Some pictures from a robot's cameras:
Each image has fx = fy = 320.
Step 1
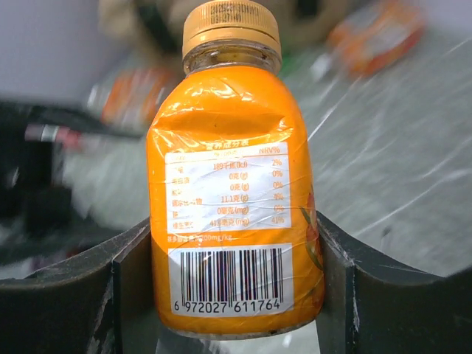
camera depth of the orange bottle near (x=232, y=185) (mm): 103
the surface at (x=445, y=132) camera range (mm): 508
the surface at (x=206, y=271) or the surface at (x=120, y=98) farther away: surface at (x=120, y=98)
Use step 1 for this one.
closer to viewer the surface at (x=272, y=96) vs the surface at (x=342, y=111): surface at (x=272, y=96)
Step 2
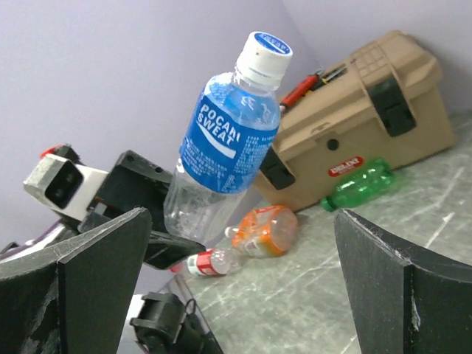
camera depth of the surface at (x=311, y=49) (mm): 954
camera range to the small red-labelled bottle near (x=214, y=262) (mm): 741
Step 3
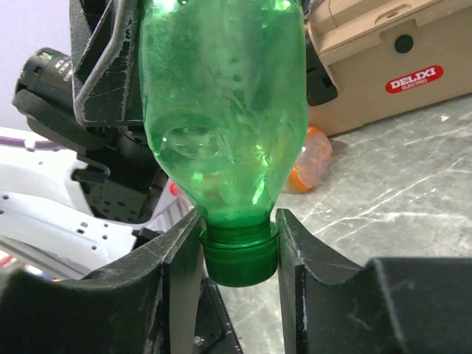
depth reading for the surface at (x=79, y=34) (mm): 161
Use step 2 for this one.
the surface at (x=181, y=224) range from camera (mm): 304
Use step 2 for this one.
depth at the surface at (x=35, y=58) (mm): 712
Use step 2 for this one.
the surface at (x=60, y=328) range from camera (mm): 85
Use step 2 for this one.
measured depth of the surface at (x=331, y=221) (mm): 668
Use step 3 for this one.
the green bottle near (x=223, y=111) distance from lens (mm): 111
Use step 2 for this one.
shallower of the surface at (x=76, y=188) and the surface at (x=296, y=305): surface at (x=76, y=188)
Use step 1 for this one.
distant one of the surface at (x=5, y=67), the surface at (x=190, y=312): surface at (x=5, y=67)
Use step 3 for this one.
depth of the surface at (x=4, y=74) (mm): 582
